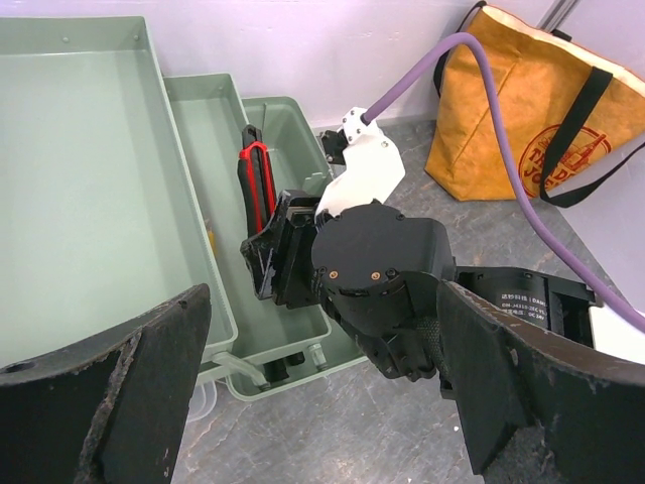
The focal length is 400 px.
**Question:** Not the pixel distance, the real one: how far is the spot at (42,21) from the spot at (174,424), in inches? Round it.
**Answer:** Around 18 inches

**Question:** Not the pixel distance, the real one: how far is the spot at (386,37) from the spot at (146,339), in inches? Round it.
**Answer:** Around 28 inches

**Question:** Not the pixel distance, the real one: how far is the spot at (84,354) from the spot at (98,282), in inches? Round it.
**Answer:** Around 11 inches

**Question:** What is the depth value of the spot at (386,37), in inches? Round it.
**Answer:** Around 27 inches

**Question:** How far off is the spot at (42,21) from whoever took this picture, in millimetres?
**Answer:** Around 398 millimetres

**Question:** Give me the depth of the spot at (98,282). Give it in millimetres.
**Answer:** Around 318 millimetres

